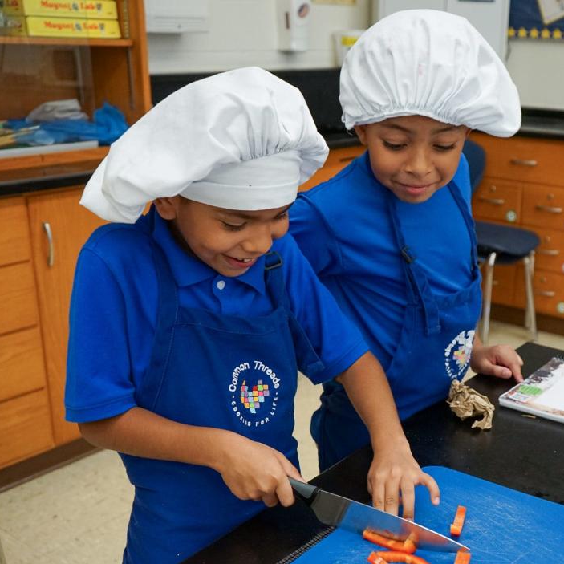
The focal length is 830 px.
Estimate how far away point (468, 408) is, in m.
1.19
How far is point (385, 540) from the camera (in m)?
0.88
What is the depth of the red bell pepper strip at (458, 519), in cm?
92.3
